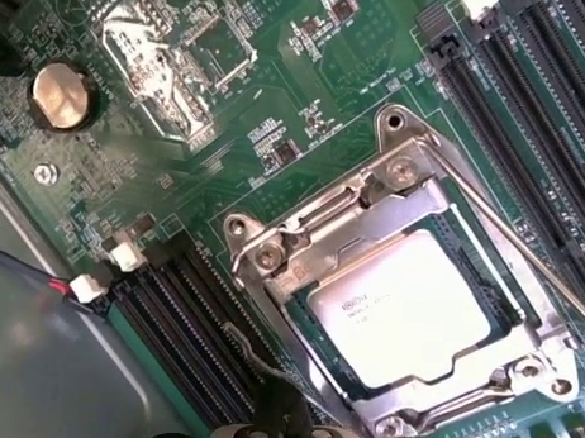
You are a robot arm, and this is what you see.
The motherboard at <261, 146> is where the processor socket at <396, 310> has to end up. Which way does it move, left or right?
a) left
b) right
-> a)
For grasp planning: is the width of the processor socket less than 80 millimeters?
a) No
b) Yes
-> b)
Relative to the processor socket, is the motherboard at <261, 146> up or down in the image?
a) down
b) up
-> b)
